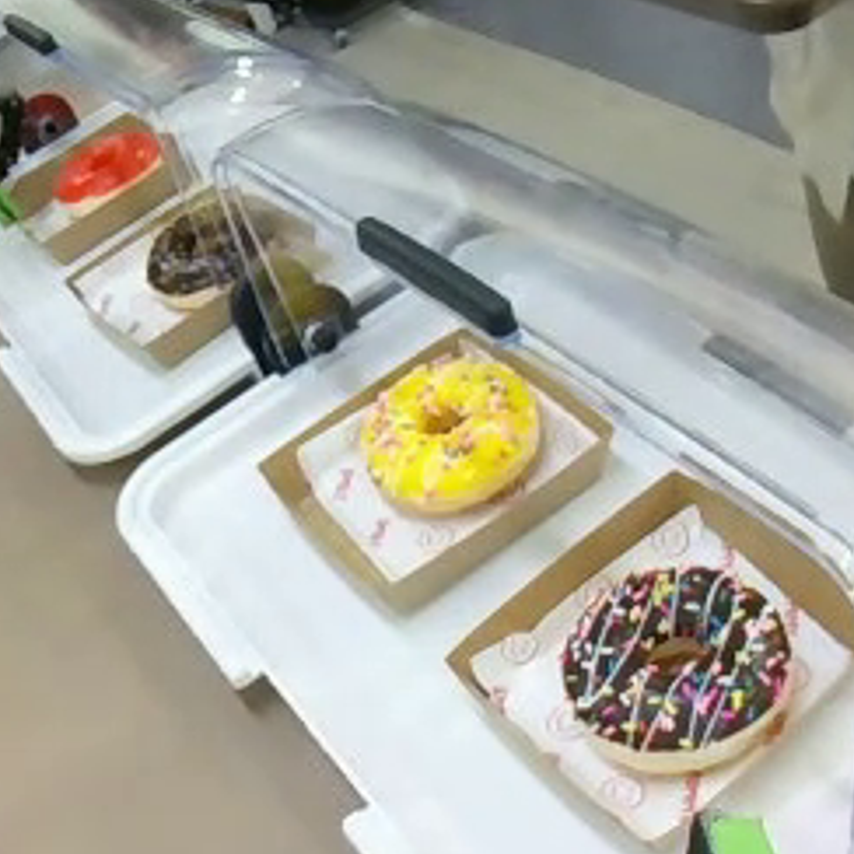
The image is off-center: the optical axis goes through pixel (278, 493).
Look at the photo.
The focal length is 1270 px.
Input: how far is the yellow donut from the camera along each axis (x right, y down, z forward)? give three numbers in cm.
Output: (8.8, -3.1, 63.3)
